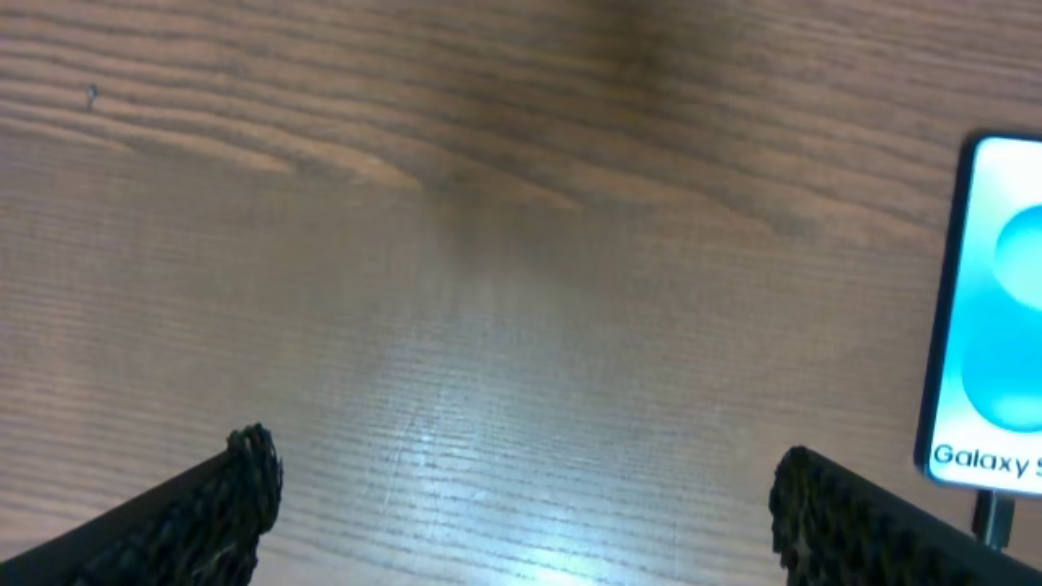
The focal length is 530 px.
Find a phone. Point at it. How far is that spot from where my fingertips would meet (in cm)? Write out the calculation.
Where the fingertips would meet: at (519, 481), depth ≈ 9.5 cm
Phone: at (979, 440), depth ≈ 23.9 cm
Forward = object depth − fingertip depth = 23.9 − 9.5 = 14.4 cm
Right of the fingertips ≈ 20.8 cm
Down from the fingertips ≈ 3.3 cm
Straight-line distance = √(forward² + right² + down²) = √(14.4² + 20.8² + 3.3²) = 25.5 cm
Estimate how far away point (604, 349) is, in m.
0.246
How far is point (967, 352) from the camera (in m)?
0.237
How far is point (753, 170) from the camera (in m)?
0.243
